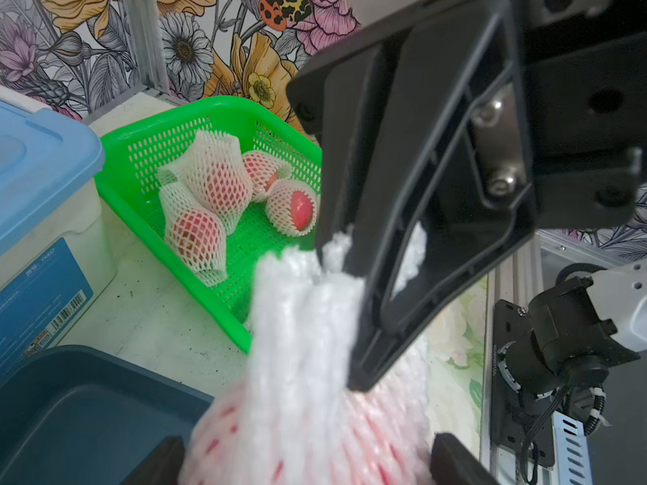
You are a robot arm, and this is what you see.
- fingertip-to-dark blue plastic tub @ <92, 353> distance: 28.8 cm
